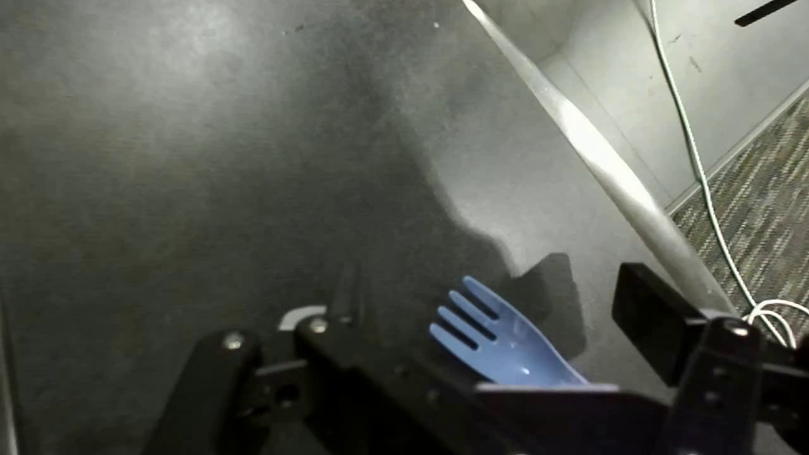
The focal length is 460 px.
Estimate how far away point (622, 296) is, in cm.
15.6
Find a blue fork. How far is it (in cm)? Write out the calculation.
Position in the image: (518, 359)
Endpoints: (487, 377), (530, 323)
Span in pixels = sqrt((530 - 487)^2 + (377 - 323)^2) = 69 px
Physical span: about 2.6 cm
Depth = focal length * physical span / span in pixels = 460 * 2.6 / 69 = 17.3 cm
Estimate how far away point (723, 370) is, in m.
0.091
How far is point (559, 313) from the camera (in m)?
0.182
